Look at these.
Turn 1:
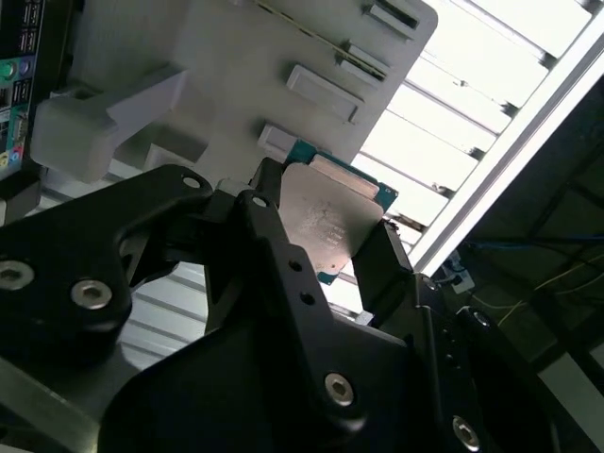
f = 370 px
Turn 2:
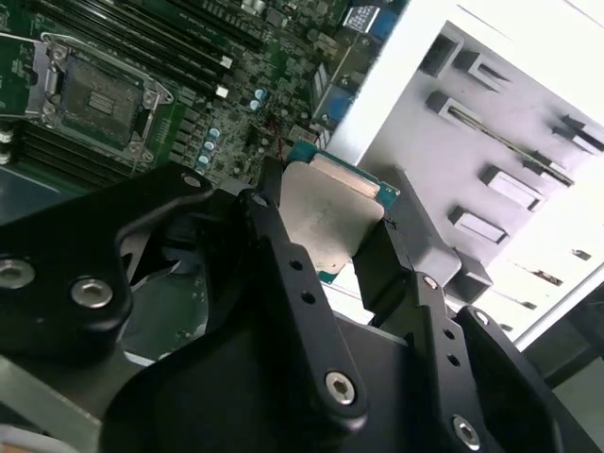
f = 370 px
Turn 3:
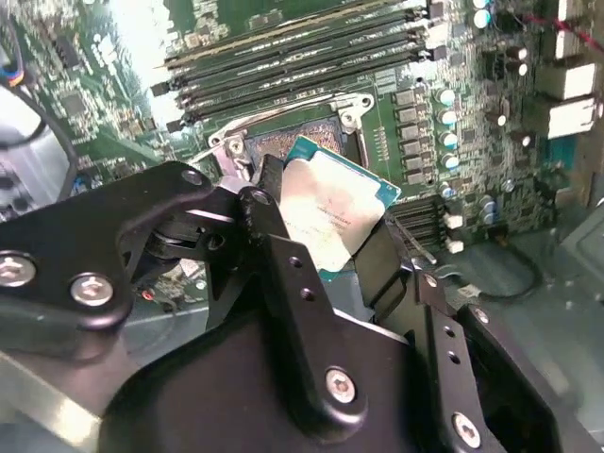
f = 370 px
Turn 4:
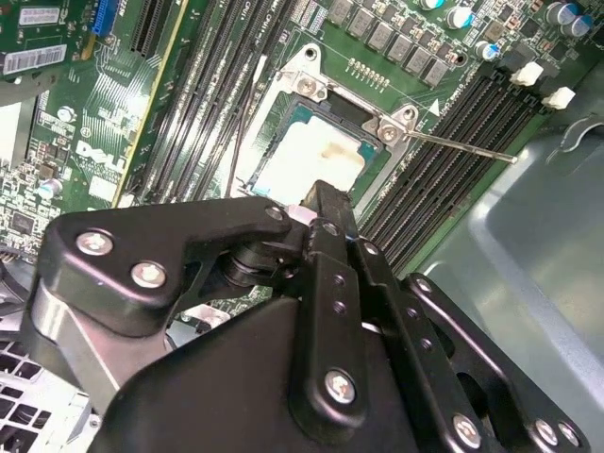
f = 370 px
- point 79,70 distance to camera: 0.18 m
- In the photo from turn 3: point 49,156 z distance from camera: 0.25 m
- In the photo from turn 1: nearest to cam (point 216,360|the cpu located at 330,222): point 216,360
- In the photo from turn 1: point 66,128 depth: 0.15 m
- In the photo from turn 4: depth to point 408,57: 0.17 m
